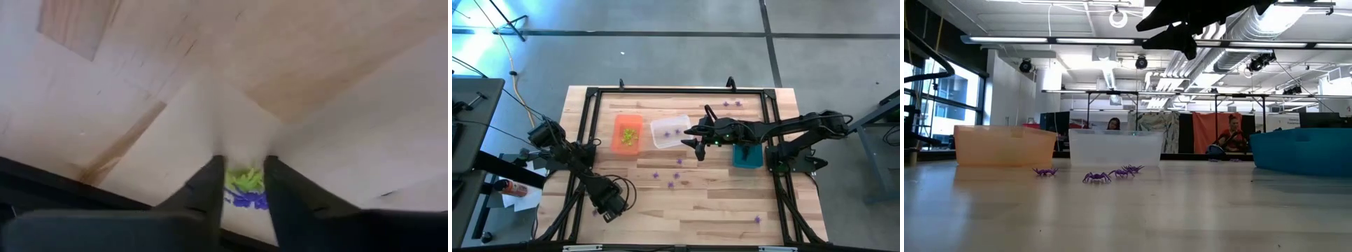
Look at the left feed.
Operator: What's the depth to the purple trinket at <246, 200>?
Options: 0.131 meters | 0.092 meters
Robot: 0.131 meters
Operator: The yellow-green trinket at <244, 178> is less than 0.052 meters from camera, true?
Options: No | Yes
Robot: No
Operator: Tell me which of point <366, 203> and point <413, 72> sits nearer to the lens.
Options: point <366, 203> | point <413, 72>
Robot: point <413, 72>
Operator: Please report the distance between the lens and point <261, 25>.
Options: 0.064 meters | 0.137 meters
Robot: 0.064 meters
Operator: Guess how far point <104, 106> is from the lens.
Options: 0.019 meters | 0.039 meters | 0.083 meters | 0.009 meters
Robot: 0.083 meters
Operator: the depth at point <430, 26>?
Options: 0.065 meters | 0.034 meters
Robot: 0.065 meters
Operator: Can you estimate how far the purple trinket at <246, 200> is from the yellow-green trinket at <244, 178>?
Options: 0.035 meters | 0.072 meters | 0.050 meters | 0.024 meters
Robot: 0.024 meters
